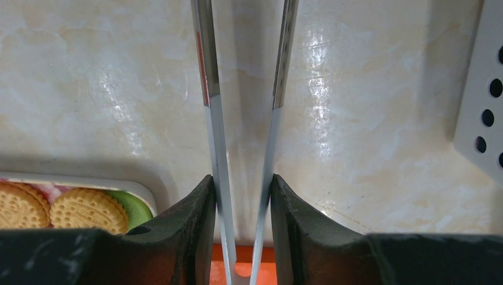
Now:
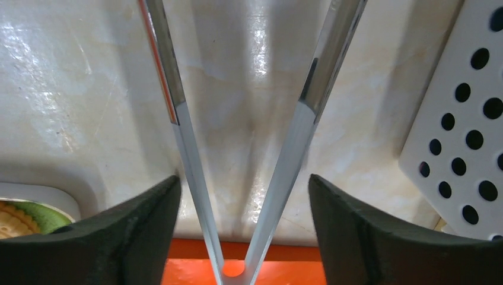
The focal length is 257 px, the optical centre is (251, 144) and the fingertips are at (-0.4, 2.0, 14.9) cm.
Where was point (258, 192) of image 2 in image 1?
[305, 183]
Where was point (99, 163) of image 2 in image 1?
[169, 160]
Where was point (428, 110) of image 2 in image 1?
[474, 82]
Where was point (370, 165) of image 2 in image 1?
[421, 150]
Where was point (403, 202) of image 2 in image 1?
[472, 191]
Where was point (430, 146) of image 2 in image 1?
[482, 118]
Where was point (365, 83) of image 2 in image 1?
[397, 65]
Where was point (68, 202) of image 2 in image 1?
[147, 194]
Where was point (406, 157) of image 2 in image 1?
[460, 136]
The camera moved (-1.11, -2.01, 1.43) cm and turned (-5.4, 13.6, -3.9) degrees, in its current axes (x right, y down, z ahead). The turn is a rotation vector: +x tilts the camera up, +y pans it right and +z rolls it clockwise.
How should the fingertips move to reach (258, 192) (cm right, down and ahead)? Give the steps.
Same point in image 1: (305, 183)
Lens distortion: small
With the camera's turn undone = (305, 183) rotated by (5.4, -13.6, 3.9) degrees = (241, 159)
Shift in y = 159 - 192 = -33 px
Pixels from centre = 159 - 144 = 15 px
Depth = (focal length · move down - pixels from centre · move ahead) / shift = (257 · (-2.01) - 15 · 1.43) / (-33) = (-516.57 - 21.45) / (-33) = -538.02 / (-33) = 16.3 cm
Right of the camera = (x - centre x) · depth / focal length = (258 - 251) · 16.3 / 257 = 0.4 cm
Down from the camera = (y - centre y) · depth / focal length = (192 - 144) · 16.3 / 257 = 3.0 cm
From the fingertips = (right, down, depth) - fingertips = (0.4, 3.0, 16.3) - (-0.4, 2.0, 14.9) = (0.8, 1.0, 1.4) cm
Between the fingers? maybe
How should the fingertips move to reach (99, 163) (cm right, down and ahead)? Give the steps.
Same point in image 1: (169, 160)
Lens distortion: small
With the camera's turn undone = (169, 160) rotated by (5.4, -13.6, 3.9) degrees = (95, 128)
Shift in y = 128 - 163 = -35 px
Pixels from centre = 128 - 144 = -16 px
Depth = (focal length · move down - pixels from centre · move ahead) / shift = (257 · (-2.01) - (-16) · 1.43) / (-35) = (-516.57 - (-22.88)) / (-35) = -493.69 / (-35) = 14.1 cm
Right of the camera = (x - centre x) · depth / focal length = (99 - 251) · 14.1 / 257 = -8.3 cm
Down from the camera = (y - centre y) · depth / focal length = (163 - 144) · 14.1 / 257 = 1.0 cm
From the fingertips = (right, down, depth) - fingertips = (-8.3, 1.0, 14.1) - (-0.4, 2.0, 14.9) = (-7.9, -1.0, -0.8) cm
Between the fingers? no
